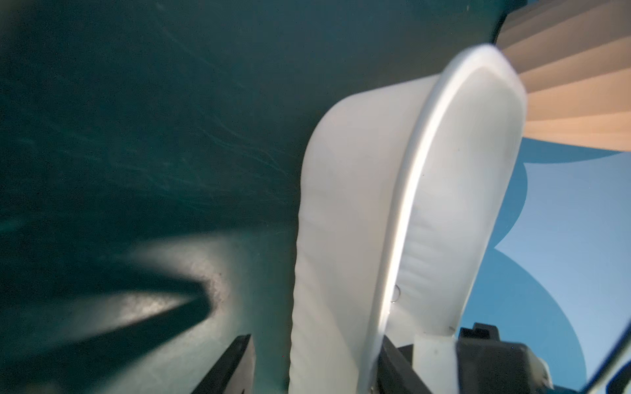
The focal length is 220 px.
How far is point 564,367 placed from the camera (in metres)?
0.482

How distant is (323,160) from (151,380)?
0.362 ft

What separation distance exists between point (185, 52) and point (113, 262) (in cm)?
6.5

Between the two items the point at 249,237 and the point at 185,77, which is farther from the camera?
the point at 249,237

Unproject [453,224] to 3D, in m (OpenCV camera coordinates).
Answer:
(0.111, 0.013, 0.174)

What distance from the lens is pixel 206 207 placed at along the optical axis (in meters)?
0.085

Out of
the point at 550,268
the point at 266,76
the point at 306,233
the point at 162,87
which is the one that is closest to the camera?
the point at 162,87

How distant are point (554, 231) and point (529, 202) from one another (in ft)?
0.242

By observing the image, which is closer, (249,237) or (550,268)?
(249,237)

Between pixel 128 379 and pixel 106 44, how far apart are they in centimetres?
10.3

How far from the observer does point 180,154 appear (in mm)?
74

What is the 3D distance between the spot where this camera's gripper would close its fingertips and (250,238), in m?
0.048

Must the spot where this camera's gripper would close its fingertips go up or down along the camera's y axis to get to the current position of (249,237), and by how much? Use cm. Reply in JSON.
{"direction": "up", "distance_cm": 3.7}

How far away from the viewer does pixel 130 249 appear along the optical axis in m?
0.071

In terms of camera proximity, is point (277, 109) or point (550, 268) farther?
point (550, 268)

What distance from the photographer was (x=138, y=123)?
0.211 ft

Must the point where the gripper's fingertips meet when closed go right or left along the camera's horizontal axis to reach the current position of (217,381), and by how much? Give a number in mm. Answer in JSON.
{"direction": "left", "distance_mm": 29}

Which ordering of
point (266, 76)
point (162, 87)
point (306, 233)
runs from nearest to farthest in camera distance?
1. point (162, 87)
2. point (266, 76)
3. point (306, 233)

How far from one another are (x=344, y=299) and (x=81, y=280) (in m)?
0.087

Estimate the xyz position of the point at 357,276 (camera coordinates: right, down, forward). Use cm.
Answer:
(1.7, 2.5, 8.4)

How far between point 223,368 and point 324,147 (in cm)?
8.6

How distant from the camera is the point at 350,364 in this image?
89mm

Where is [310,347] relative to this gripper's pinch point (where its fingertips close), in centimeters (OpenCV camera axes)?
(-0.1, 2.0, 2.3)

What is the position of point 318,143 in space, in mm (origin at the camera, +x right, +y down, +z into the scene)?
(3, -28, 102)

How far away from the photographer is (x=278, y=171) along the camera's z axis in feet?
0.343

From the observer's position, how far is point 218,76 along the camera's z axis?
0.248ft

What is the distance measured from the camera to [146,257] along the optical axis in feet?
0.247
